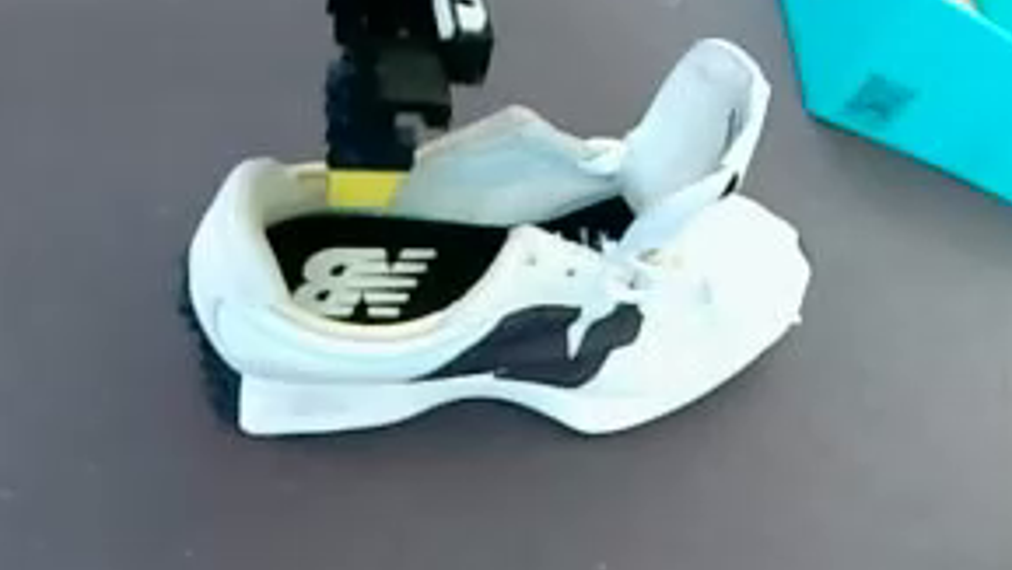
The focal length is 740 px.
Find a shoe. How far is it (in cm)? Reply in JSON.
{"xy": [579, 281], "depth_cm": 26.9}
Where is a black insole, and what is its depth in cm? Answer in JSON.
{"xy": [362, 271], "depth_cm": 30.5}
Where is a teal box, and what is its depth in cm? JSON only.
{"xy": [1006, 96], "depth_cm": 36.4}
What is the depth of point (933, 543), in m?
0.347
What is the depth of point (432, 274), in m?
0.310
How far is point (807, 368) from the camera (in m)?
0.372
